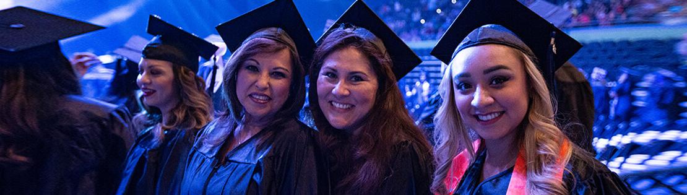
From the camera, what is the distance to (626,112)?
391cm

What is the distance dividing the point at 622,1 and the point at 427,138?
19.9ft

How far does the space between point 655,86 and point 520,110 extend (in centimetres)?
291

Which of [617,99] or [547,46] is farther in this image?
[617,99]

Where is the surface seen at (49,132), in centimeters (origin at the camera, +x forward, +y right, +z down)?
(221, -136, 16)

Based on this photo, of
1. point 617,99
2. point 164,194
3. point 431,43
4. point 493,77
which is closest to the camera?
point 493,77

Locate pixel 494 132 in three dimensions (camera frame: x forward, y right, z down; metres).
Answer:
(1.49, 0.47, 0.11)

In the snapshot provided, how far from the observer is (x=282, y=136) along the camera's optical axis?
1.98 m

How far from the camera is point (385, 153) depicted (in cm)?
191

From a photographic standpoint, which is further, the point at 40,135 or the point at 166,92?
the point at 166,92

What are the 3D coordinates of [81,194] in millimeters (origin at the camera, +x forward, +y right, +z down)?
(2295, -1259, 464)

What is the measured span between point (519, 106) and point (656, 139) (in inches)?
85.1

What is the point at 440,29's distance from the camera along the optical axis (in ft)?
33.7

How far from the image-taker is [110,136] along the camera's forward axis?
247 centimetres

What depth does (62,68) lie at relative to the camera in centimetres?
235

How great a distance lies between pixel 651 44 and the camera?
6055 mm

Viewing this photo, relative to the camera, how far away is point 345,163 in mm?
2035

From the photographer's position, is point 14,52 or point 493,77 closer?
point 493,77

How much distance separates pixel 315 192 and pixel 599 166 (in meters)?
0.97

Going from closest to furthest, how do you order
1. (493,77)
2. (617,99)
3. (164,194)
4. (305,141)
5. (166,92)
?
(493,77)
(305,141)
(164,194)
(166,92)
(617,99)

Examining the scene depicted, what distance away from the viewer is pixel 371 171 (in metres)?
1.88

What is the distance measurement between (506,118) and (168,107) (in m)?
2.08

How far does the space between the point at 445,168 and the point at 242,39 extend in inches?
45.0
